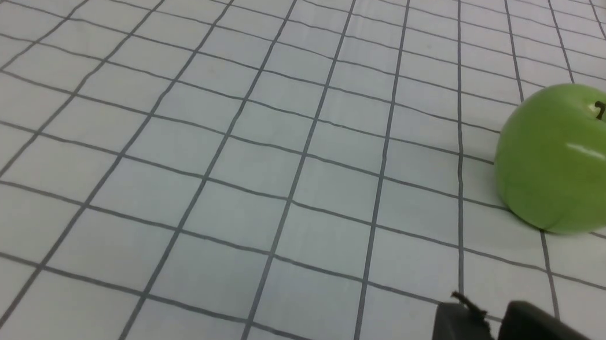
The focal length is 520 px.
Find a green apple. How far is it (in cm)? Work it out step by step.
Pixel: (572, 161)
Endpoints: (573, 84), (573, 233)
Size in the image = 233 − 84 = 149 px
True size ≈ 8.0 cm
Distance from the camera = focal length × true size ÷ size in the image = 520 × 8.0 ÷ 149 = 27.9 cm
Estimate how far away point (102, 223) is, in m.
0.25
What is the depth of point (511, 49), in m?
0.45
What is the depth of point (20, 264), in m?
0.23
